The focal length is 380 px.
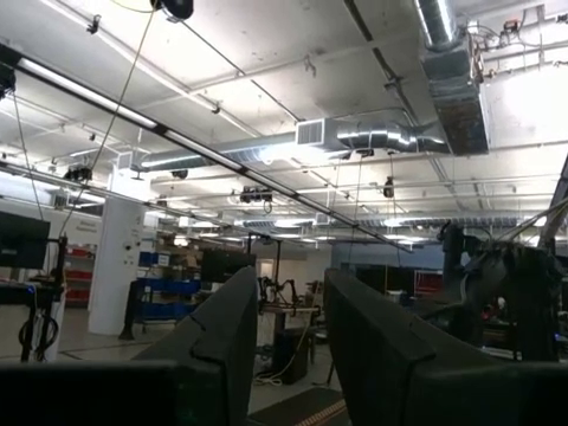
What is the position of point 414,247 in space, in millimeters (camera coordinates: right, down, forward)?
(1727, 465, 5217)

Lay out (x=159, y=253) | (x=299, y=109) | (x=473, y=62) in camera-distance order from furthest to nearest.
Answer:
1. (x=159, y=253)
2. (x=299, y=109)
3. (x=473, y=62)

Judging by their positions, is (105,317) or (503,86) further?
(105,317)

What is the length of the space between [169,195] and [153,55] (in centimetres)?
265.9

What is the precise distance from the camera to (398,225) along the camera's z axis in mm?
5354

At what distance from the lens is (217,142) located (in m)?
4.500

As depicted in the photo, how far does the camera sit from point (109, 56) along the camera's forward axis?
3.068 meters

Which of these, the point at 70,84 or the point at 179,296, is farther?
the point at 179,296

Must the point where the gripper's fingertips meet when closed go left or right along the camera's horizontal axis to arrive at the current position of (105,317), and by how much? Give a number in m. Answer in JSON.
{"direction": "left", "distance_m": 2.178}

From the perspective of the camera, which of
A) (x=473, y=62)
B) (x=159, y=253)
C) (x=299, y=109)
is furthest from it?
(x=159, y=253)

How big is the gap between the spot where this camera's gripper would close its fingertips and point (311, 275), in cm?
525.2

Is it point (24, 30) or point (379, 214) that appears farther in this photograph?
point (379, 214)

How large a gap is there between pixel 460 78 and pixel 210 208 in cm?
371.5

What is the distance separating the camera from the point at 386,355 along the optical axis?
0.067 metres

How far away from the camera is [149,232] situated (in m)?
5.198

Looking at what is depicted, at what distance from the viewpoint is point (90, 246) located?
497.0 cm

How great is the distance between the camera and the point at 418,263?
202.63 inches

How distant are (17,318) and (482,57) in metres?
4.455

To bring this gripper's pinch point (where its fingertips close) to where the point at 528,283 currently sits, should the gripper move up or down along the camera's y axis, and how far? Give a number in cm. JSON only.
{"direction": "down", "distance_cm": 8.8}

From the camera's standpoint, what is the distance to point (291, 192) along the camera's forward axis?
533.5 cm

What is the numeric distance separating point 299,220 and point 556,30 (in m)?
3.545

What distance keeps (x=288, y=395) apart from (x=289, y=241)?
7.852ft

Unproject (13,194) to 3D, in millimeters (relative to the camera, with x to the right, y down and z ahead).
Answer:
(-3487, -238, 4671)

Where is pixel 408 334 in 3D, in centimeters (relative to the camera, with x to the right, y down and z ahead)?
(2.2, 2.1, 6.8)

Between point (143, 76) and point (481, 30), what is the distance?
2644mm

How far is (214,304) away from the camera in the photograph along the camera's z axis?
7.8 cm

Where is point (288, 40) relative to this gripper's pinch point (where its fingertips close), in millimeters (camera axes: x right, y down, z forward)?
(25, -1314, 2781)
